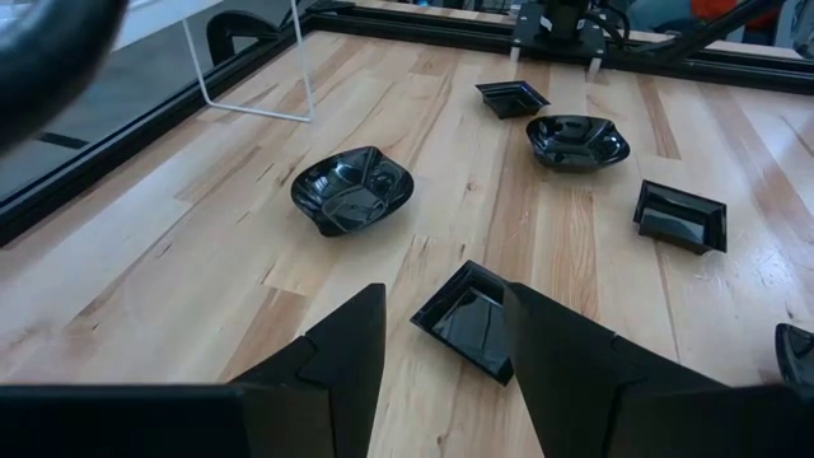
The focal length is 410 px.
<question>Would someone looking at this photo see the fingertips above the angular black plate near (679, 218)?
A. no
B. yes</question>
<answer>A. no</answer>
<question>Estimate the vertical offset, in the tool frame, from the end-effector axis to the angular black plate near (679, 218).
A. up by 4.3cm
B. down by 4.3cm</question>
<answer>B. down by 4.3cm</answer>
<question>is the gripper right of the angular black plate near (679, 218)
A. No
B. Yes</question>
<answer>A. No</answer>
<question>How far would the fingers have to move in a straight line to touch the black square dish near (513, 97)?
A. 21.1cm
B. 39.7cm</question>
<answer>B. 39.7cm</answer>
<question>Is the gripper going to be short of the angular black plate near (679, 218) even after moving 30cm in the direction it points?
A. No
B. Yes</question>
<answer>A. No</answer>
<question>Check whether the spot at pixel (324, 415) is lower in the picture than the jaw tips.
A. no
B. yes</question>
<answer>B. yes</answer>
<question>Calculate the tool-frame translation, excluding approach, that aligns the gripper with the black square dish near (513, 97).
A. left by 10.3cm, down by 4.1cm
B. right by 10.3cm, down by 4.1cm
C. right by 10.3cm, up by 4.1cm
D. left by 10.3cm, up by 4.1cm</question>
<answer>C. right by 10.3cm, up by 4.1cm</answer>
